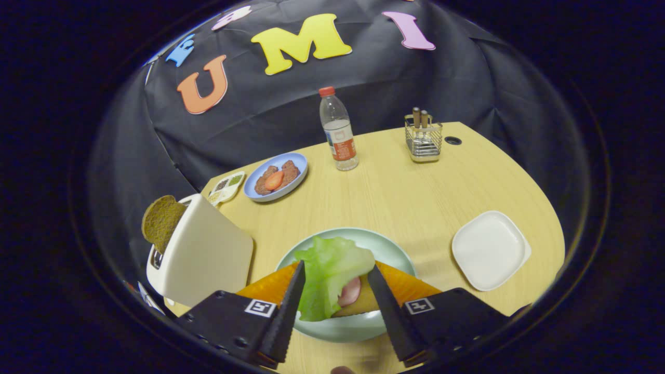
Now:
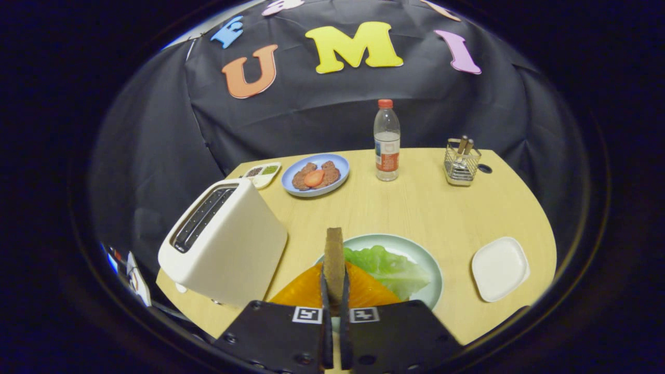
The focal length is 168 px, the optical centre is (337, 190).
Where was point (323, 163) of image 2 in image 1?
[283, 164]
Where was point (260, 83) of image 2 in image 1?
[214, 95]
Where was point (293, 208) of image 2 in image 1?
[258, 214]
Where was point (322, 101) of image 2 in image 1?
[274, 102]
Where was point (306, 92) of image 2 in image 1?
[258, 96]
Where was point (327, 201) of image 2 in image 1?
[288, 202]
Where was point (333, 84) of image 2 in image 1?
[284, 83]
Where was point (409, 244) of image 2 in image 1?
[372, 234]
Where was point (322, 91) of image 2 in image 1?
[275, 92]
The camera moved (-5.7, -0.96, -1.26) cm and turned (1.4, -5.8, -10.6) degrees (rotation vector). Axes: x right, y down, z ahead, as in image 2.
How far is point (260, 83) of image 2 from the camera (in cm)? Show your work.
Match in image 1: (214, 95)
Lens distortion: too large to triangulate
Depth: about 55.2 cm
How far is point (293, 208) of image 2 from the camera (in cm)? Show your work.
Match in image 1: (258, 214)
Lens distortion: too large to triangulate
Depth: about 42.1 cm
